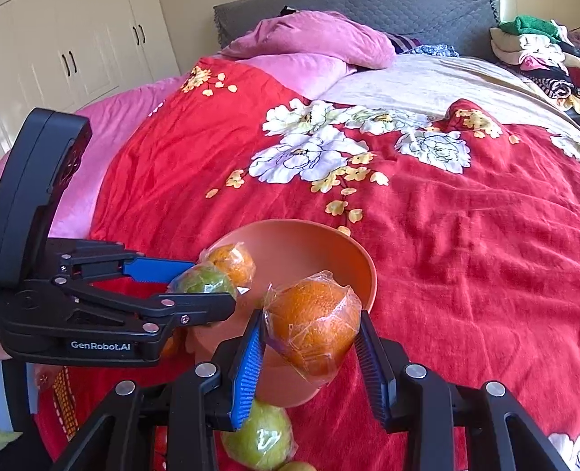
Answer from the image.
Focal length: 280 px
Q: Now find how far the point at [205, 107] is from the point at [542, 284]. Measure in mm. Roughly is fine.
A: 501 millimetres
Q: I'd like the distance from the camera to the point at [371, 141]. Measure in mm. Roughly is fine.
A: 363 millimetres
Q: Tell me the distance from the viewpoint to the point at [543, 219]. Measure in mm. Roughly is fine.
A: 181 millimetres
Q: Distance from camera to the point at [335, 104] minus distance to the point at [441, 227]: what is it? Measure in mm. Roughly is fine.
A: 292 millimetres
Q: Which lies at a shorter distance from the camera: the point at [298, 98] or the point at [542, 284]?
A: The point at [542, 284]
